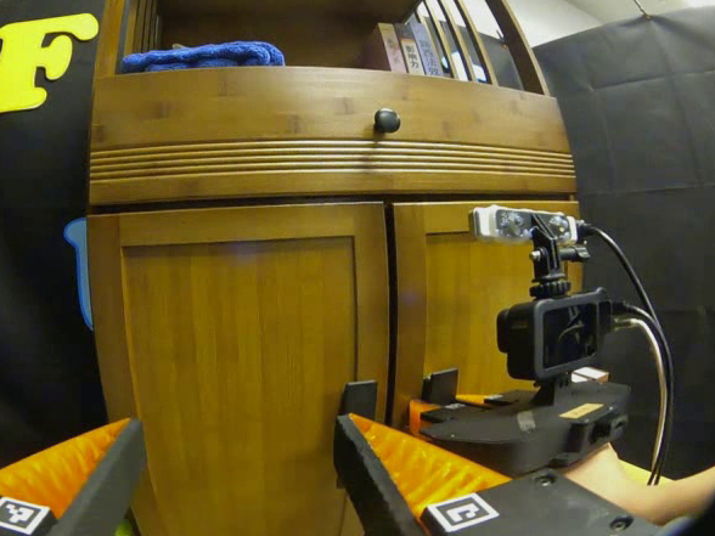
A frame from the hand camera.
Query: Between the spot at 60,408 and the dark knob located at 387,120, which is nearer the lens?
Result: The dark knob located at 387,120.
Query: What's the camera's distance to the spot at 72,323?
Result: 62.8 centimetres.
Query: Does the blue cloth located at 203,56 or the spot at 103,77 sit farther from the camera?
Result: The blue cloth located at 203,56.
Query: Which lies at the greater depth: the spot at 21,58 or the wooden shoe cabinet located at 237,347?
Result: The spot at 21,58.
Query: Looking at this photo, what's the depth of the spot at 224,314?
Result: 33.7 centimetres.
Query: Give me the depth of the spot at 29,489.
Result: 6.4 centimetres.
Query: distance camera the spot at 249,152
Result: 32.8 centimetres.
